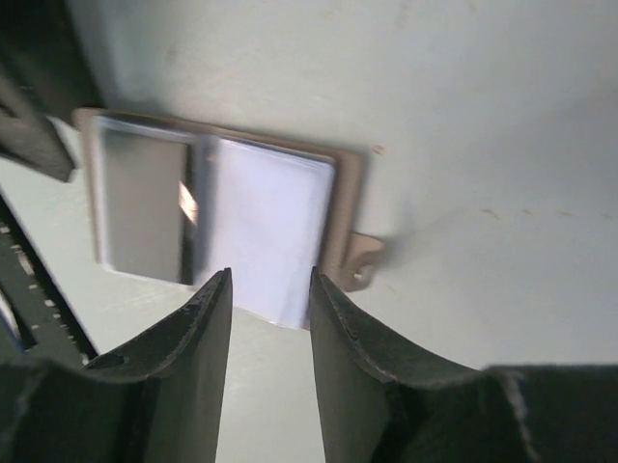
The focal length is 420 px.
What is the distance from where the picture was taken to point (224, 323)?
0.397ft

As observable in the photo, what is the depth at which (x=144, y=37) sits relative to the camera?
208mm

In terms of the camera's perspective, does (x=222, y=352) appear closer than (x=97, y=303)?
Yes

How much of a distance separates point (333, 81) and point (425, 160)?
5.6 cm

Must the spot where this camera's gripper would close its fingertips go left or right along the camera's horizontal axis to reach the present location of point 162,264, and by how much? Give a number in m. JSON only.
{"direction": "left", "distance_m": 0.073}

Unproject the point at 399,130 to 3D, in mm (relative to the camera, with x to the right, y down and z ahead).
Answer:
(41, -46, 195)

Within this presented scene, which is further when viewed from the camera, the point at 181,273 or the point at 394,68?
the point at 181,273

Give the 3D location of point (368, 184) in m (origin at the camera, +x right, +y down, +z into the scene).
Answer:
(0.029, -0.023, 0.208)

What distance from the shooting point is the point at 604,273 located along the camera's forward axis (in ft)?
0.645

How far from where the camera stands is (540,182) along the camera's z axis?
0.189 m

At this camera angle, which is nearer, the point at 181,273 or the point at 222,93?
the point at 222,93

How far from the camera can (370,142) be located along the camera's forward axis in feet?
0.658

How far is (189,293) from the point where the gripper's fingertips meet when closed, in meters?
0.130

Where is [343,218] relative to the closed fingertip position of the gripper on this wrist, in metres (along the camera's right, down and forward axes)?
(0.032, -0.024, 0.068)

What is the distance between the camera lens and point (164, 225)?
0.756 ft

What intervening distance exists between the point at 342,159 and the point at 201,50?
0.292 feet

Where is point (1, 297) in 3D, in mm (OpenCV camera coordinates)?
(-243, 52, 307)

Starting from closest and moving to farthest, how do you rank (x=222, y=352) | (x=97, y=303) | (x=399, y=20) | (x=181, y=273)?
(x=222, y=352) → (x=399, y=20) → (x=181, y=273) → (x=97, y=303)

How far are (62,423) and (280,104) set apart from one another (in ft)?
0.614

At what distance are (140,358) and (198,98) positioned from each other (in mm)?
170

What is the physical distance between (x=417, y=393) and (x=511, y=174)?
17.3 centimetres

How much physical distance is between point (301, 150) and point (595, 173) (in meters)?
0.127

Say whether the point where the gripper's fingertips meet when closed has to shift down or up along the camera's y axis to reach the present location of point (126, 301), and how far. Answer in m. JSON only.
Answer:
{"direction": "down", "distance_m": 0.031}

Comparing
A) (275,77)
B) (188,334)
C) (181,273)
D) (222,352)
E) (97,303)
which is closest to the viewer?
(188,334)

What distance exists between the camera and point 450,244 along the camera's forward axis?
209mm

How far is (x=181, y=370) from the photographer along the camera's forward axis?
2.64 inches

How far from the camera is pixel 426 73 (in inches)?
7.26
